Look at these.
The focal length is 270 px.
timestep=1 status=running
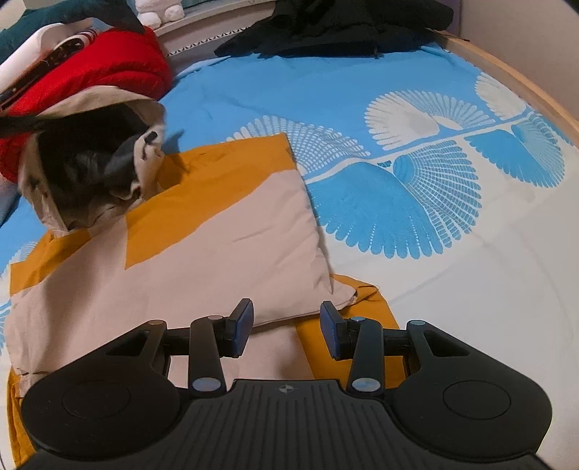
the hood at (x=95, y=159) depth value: 35 cm
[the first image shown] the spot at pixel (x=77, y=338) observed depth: 27 cm
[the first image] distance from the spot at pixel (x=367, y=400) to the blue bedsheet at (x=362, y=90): 55 cm
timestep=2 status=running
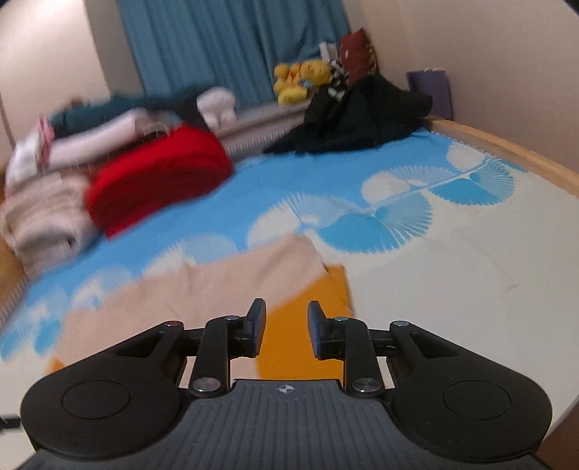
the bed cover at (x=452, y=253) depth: 41 cm
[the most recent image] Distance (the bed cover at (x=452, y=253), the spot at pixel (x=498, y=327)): 17 cm
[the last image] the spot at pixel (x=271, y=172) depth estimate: 96 cm
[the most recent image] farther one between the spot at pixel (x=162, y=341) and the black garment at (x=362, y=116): the black garment at (x=362, y=116)
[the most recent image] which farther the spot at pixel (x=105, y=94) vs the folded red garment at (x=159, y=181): the spot at pixel (x=105, y=94)
